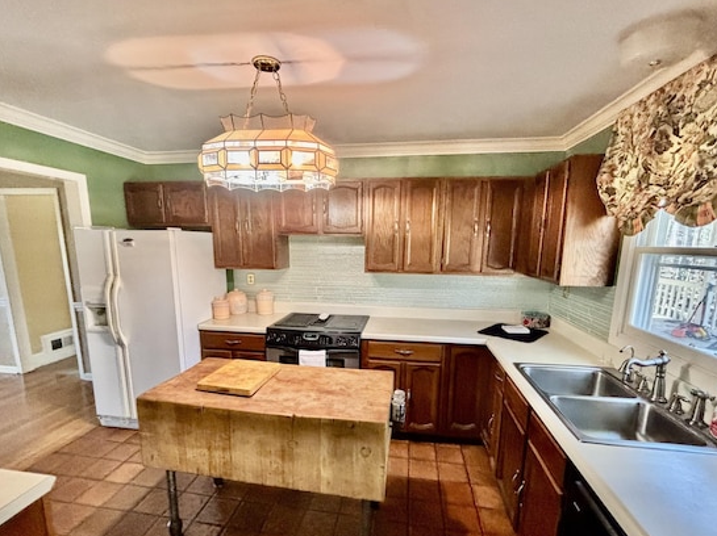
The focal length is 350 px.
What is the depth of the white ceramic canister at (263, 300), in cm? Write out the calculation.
Edges: (264, 289), (264, 315)
Actual span ≈ 26.6 cm
Apparent span = 315 − 289 = 26 px
Depth = focal length × actual span / apparent span = 350 × 26.6 / 26 = 358.1 cm
